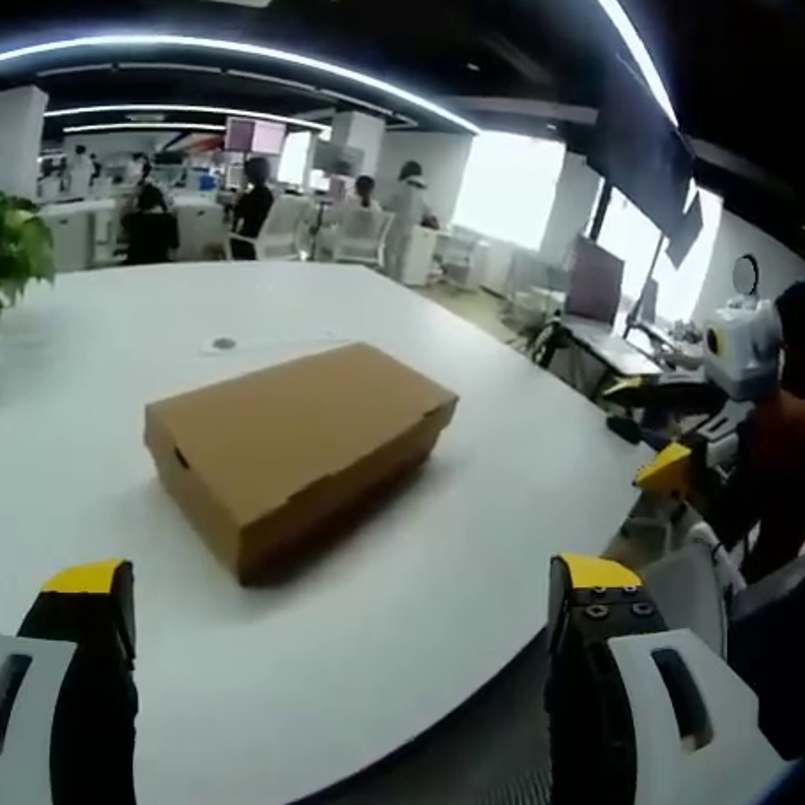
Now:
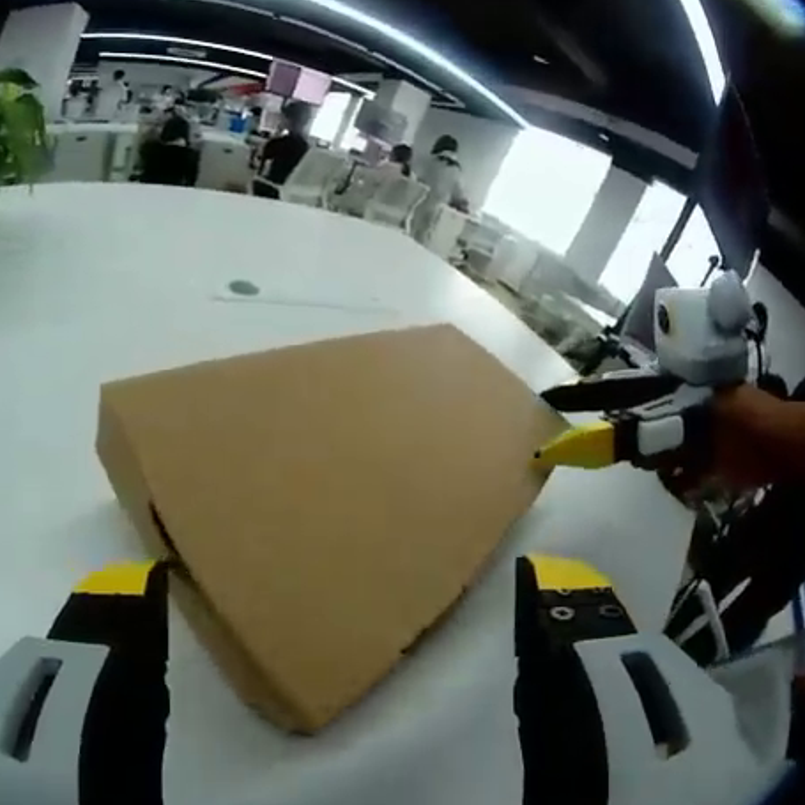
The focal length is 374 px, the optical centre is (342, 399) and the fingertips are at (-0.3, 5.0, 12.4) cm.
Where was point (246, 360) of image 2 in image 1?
[231, 381]
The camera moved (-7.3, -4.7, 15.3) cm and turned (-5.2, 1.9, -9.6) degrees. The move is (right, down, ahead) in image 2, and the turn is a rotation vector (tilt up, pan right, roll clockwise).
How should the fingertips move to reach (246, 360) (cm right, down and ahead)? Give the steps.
In image 1: (231, 381)
Lens distortion: too large to triangulate
Depth by eye ≈ 17.6 cm
Right of the camera = (x − centre x) × depth ÷ focal length = (246 − 342) × 17.6 ÷ 374 = -4.5 cm
Down from the camera = (y − centre y) × depth ÷ focal length = (360 − 399) × 17.6 ÷ 374 = -1.8 cm
Offset = (right, down, depth) − fingertips = (-4.5, -1.8, 17.6) − (-0.3, 5.0, 12.4) = (-4.2, -6.8, 5.2) cm
If I closed now, would that point be between the fingertips? no
